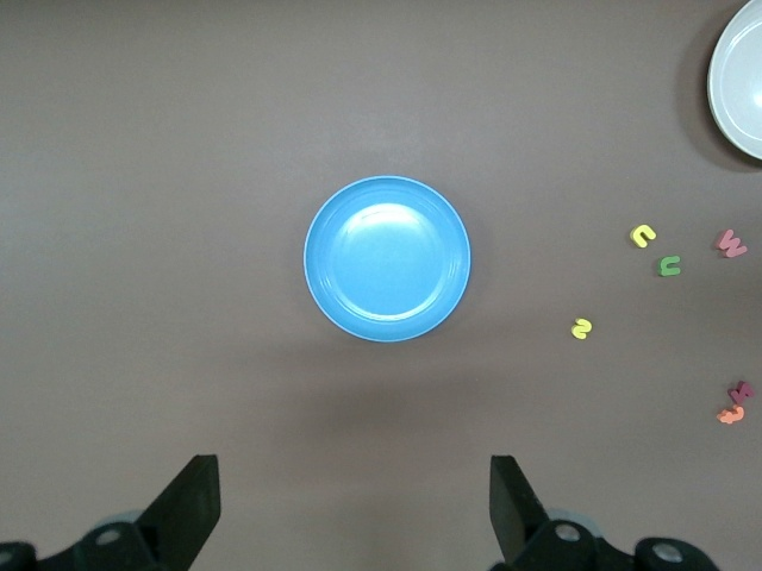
Would the blue plate seen at <387, 250> go between two walls 0.1 m apart?
(A) No
(B) Yes
Answer:
A
